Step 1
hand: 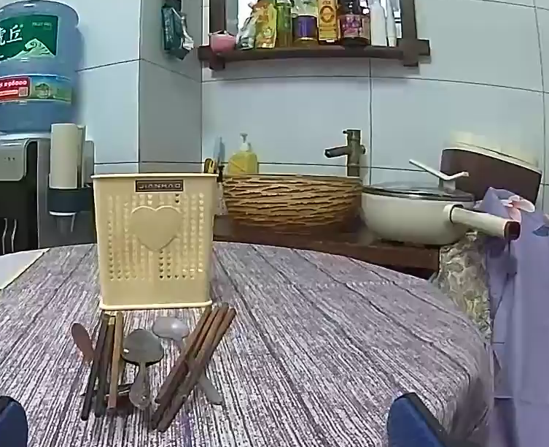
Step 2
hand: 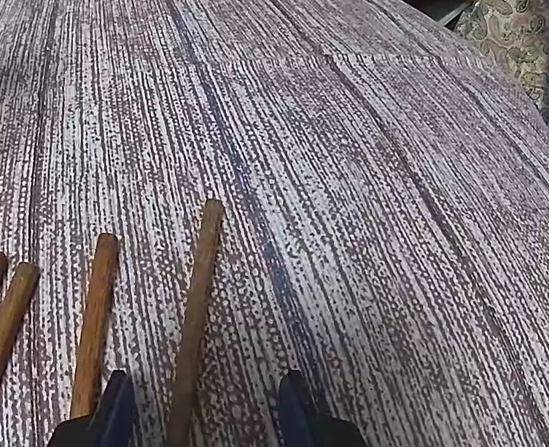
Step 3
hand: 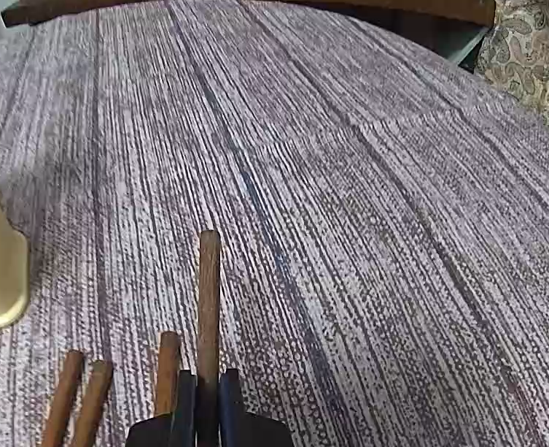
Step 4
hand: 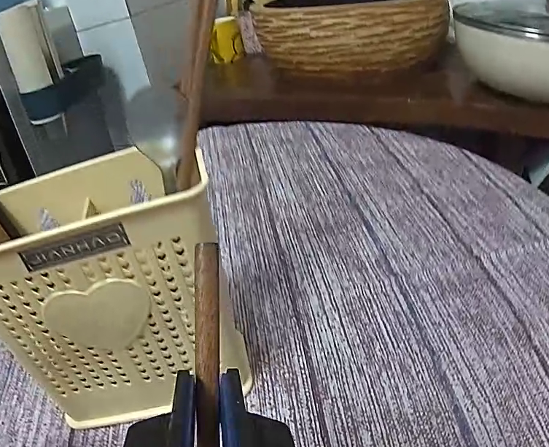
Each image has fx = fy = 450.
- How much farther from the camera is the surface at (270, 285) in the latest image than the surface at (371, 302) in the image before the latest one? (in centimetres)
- 17.5 centimetres
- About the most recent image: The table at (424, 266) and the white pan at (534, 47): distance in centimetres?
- 41.9 centimetres
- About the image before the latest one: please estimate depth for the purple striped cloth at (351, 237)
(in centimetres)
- 21.3 centimetres
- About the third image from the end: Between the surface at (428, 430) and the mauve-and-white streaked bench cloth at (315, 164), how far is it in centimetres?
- 11.4 centimetres
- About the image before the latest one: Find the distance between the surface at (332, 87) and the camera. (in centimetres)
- 31.7 centimetres
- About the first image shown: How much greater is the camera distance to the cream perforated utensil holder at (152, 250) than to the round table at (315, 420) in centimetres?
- 21.0 centimetres
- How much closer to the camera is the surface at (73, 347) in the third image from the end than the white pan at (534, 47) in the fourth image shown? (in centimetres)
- 40.2 centimetres
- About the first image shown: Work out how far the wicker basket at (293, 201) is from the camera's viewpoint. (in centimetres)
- 107.6 centimetres
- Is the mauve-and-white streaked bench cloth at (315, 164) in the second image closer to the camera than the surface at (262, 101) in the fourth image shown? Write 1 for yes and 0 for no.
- 1
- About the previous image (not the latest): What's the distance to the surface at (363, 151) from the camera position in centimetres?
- 26.2 centimetres
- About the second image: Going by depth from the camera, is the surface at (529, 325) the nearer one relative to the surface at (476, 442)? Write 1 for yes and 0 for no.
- 0
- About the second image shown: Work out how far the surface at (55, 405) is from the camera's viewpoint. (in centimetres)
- 11.2 centimetres
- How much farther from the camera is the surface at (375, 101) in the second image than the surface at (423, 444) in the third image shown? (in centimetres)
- 8.5 centimetres
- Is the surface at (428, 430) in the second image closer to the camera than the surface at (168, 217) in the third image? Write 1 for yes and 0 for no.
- 1
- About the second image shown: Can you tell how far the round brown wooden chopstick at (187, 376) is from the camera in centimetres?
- 12.5 centimetres
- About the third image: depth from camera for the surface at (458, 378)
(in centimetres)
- 16.2 centimetres
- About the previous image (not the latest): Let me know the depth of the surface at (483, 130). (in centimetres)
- 27.9 centimetres
